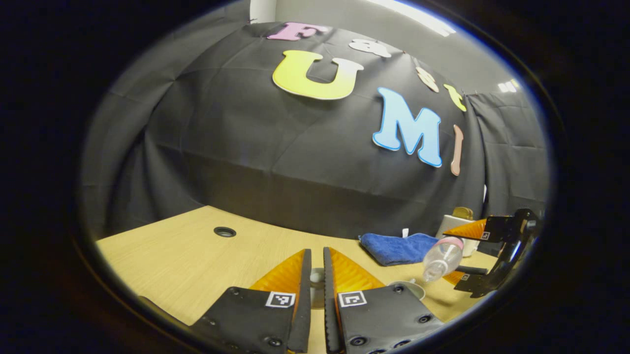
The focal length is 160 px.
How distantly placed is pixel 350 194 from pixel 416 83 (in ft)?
2.62

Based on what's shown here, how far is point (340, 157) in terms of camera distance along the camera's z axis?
512 mm

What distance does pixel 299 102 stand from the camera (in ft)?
1.60

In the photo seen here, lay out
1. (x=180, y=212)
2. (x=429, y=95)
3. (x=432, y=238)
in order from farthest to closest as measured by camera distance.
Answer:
(x=429, y=95)
(x=432, y=238)
(x=180, y=212)

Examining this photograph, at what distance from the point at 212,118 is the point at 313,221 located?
55.7 cm

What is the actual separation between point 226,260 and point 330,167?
420mm

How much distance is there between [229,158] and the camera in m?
0.46

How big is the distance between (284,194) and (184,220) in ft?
1.08

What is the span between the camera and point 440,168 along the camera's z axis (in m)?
0.56

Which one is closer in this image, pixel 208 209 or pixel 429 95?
pixel 208 209

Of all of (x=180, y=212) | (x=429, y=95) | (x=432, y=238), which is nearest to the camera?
(x=180, y=212)

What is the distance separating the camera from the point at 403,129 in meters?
0.54

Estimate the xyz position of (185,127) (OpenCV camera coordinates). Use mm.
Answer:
(-503, -239, 426)

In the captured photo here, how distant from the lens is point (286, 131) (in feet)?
1.60

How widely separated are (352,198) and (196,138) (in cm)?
61.6

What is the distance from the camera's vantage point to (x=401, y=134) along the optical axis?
538 millimetres

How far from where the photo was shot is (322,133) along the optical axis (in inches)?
19.86

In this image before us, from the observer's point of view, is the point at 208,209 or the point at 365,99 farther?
the point at 365,99

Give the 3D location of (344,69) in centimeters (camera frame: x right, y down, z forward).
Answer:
(13.2, -55.1, 50.7)

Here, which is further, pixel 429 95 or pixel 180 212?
pixel 429 95

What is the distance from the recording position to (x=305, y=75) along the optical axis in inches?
19.09

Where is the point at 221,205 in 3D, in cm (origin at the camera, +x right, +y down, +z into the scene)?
(-33.4, 9.9, 48.8)

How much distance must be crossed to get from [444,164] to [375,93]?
501 millimetres
